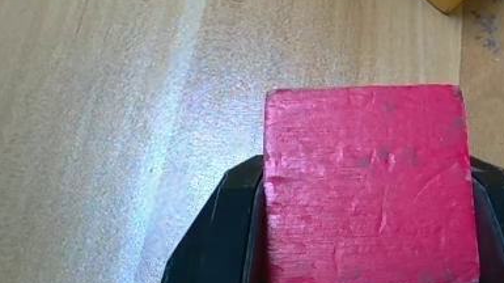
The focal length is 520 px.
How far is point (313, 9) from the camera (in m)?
0.165
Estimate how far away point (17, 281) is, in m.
0.135
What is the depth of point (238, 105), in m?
0.153
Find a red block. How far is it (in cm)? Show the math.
Pixel: (367, 186)
Opposite edges: (264, 192), (470, 185)
Apparent span = sqrt((470 - 264)**2 + (192 - 185)**2) = 206 px
Actual span ~ 4.3 cm
Distance from the camera = focal length * actual span / apparent span = 520 * 4.3 / 206 = 10.9 cm
